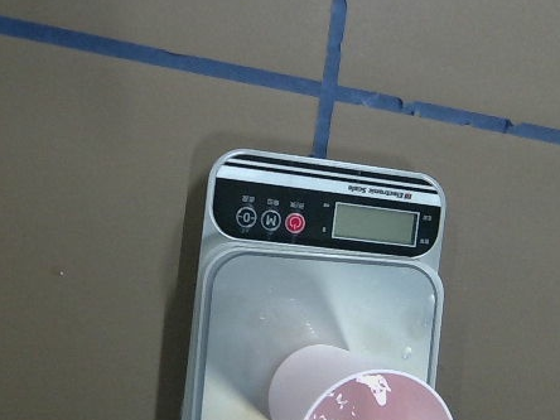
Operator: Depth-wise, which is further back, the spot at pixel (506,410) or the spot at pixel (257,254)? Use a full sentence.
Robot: In terms of distance to the camera, between the spot at pixel (506,410) and the spot at pixel (257,254) the larger belongs to the spot at pixel (506,410).
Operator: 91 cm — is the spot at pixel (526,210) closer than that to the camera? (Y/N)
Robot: Y
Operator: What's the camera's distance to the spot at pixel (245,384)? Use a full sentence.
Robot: The scene depth at the spot at pixel (245,384) is 33.5 cm.
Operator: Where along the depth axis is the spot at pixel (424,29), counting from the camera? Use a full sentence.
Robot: The spot at pixel (424,29) is at a depth of 37.9 cm.
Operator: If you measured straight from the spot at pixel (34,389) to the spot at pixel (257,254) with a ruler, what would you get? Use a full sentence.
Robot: Measured in 3D, the distance from the spot at pixel (34,389) to the spot at pixel (257,254) is 15.0 cm.
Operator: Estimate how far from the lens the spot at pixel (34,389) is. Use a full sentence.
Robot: The spot at pixel (34,389) is at a depth of 33.2 cm.
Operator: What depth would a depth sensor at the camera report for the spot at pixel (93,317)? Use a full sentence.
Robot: Relative to the camera, the spot at pixel (93,317) sits at a depth of 33.8 cm.
